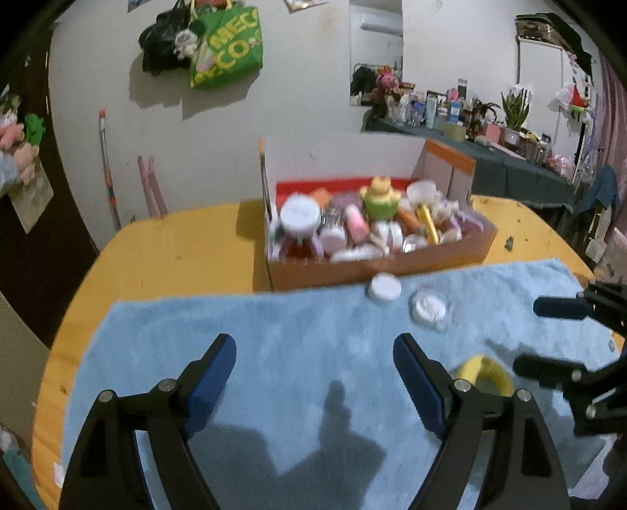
(1) Along the viewing direction, how far away is point (x=424, y=343)?
A) 12 centimeters
B) 19 centimeters
C) 5 centimeters
D) 8 centimeters
Solution: B
(2) What's the distance from my viewpoint to point (x=328, y=144)?
A) 17 centimeters
B) 33 centimeters
C) 65 centimeters
D) 128 centimeters
Solution: B
(3) So how far is point (x=290, y=180) from point (x=210, y=327)?
A) 4 centimeters
B) 8 centimeters
C) 14 centimeters
D) 26 centimeters
Solution: D
(4) From where this photo was taken, how far away is point (x=290, y=180)?
A) 17 centimeters
B) 36 centimeters
Solution: B
